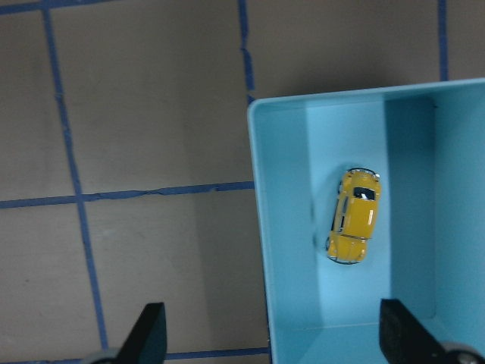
| the yellow beetle car maximum length | 4.8 in |
